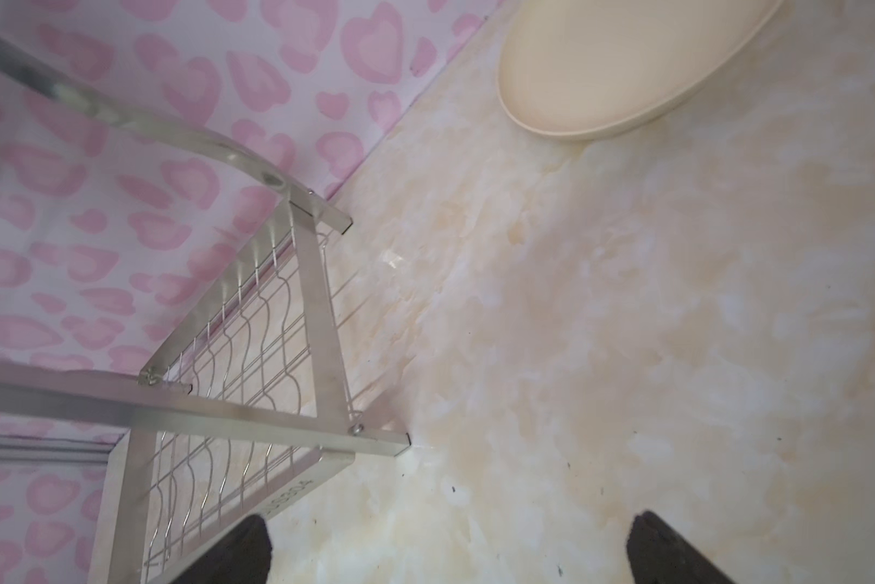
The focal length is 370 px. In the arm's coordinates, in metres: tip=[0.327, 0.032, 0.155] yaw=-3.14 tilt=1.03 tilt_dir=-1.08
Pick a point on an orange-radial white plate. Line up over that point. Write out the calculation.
Orange-radial white plate: pixel (602, 64)
Where the gripper would land: (601, 510)
Error right in the picture: about 0.049 m
Error up in the picture: about 0.297 m
Picture right, in the arm's axes = (cos(yaw), sin(yaw)) = (cos(-3.14), sin(-3.14)) = (-1.000, -0.002)
Picture up, in the arm's axes = (-sin(yaw), cos(yaw)) = (0.002, -1.000)
Move = error right * picture right + error up * picture up = 0.049 * (-1.000, -0.002) + 0.297 * (0.002, -1.000) = (-0.048, -0.297) m
Target = tip + move = (0.327, 0.032) + (-0.048, -0.297) = (0.279, -0.265) m
Distance to move = sqrt((-0.048)^2 + (-0.297)^2) = 0.301 m
Already lined up (within 0.02 m)? 0.301 >= 0.02, so no
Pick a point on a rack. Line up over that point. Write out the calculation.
Rack: pixel (243, 424)
Where the gripper would land: (601, 510)
Error right in the picture: about -0.139 m
Error up in the picture: about 0.040 m
Picture right, in the arm's axes = (cos(yaw), sin(yaw)) = (cos(-3.14), sin(-3.14)) = (-1.000, -0.002)
Picture up, in the arm's axes = (-sin(yaw), cos(yaw)) = (0.002, -1.000)
Move = error right * picture right + error up * picture up = -0.139 * (-1.000, -0.002) + 0.040 * (0.002, -1.000) = (0.139, -0.040) m
Target = tip + move = (0.327, 0.032) + (0.139, -0.040) = (0.466, -0.008) m
Distance to move = sqrt(0.139^2 + (-0.040)^2) = 0.145 m
Already lined up (within 0.02 m)? 0.145 >= 0.02, so no
